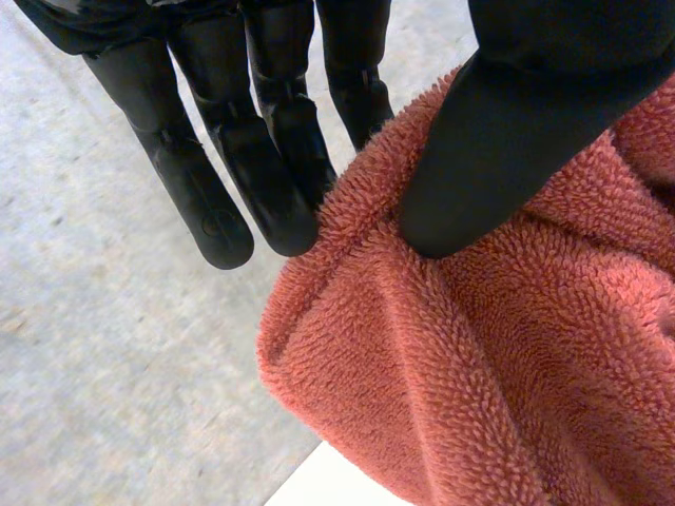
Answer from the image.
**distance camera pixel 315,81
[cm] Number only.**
73.6

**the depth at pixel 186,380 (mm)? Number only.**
584

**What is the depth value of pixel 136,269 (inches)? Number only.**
22.9

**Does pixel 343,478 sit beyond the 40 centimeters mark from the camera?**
Yep

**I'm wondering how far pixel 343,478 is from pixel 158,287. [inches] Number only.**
14.1

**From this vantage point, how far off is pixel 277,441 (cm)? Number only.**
61.8

